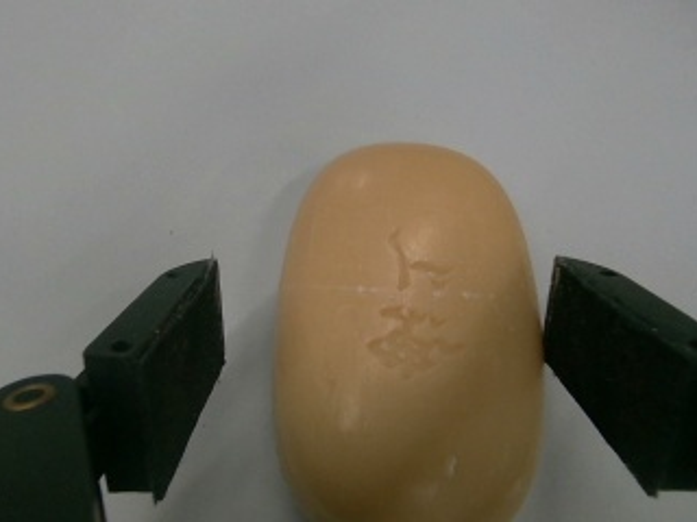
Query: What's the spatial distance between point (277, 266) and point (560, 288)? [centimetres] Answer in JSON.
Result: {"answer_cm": 7.0}
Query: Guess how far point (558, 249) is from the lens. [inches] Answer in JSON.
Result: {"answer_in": 5.1}
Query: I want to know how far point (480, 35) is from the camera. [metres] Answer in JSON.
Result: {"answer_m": 0.160}
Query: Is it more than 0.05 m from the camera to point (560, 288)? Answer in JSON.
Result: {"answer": true}
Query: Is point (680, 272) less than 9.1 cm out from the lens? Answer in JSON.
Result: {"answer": false}
